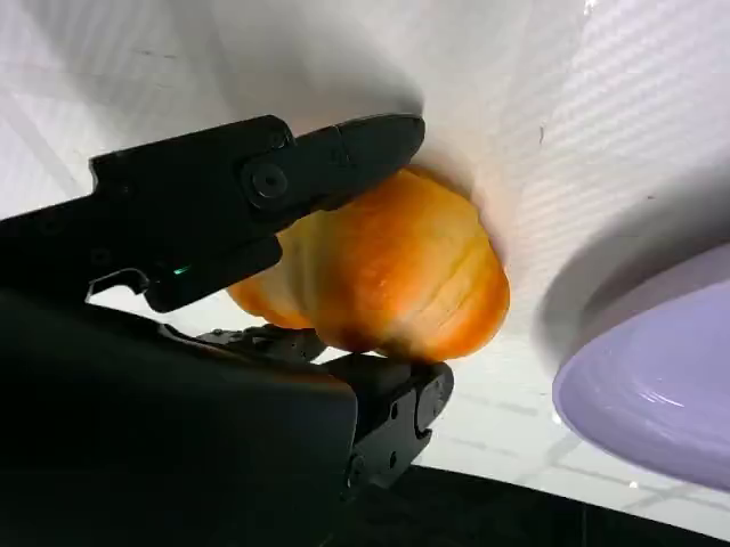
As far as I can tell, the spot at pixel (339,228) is 11 centimeters from the camera.
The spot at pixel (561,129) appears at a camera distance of 11 centimeters.
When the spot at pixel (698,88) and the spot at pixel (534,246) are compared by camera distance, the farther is the spot at pixel (534,246).
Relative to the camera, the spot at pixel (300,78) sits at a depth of 12 centimeters.
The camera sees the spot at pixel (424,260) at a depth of 11 centimeters.
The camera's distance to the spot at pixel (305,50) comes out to 12 centimeters.
